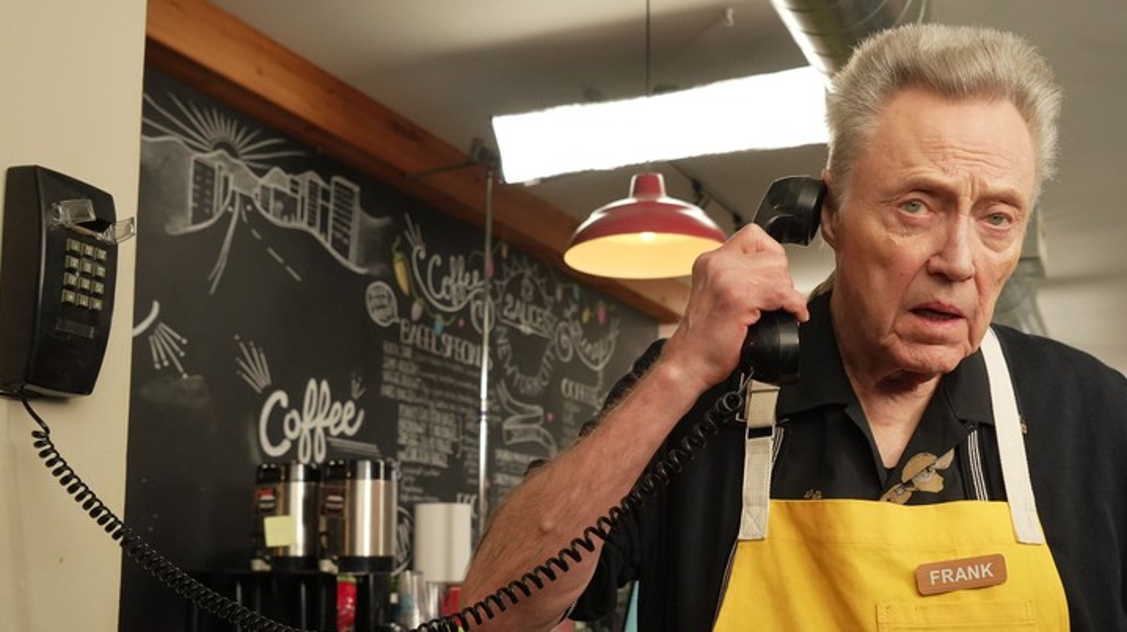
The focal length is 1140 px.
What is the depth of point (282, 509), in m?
3.533
